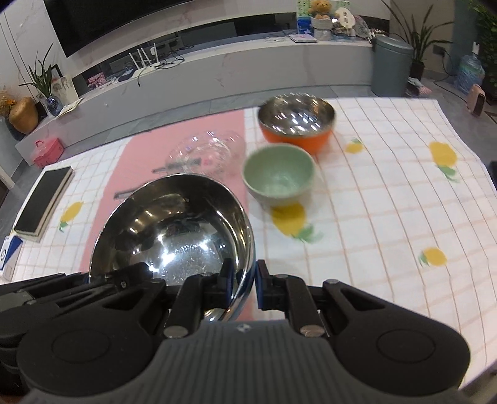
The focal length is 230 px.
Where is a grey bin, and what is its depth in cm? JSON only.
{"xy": [392, 53], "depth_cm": 92.2}
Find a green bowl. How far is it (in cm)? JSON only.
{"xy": [278, 173], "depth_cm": 34.4}
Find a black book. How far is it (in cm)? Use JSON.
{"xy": [49, 195], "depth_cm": 42.9}
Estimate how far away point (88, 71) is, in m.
1.32
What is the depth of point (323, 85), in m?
1.35
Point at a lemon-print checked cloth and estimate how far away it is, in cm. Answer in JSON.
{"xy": [401, 208], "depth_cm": 29.3}
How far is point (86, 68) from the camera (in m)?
1.27
